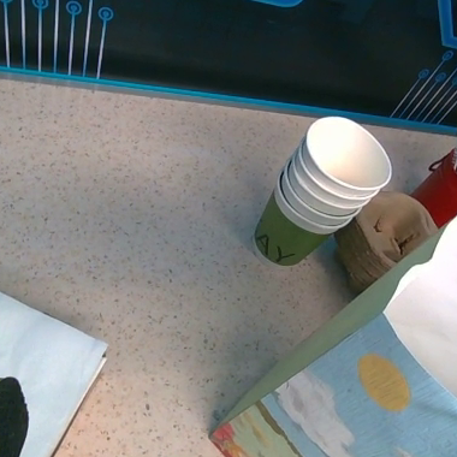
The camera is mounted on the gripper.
Q: If you ran np.flipud on the photo, which side would the cup appear on, right or left?
A: right
Q: Suppose a check flags an error unless the cup sits left of the gripper from the camera's view. Would the check pass?
A: no
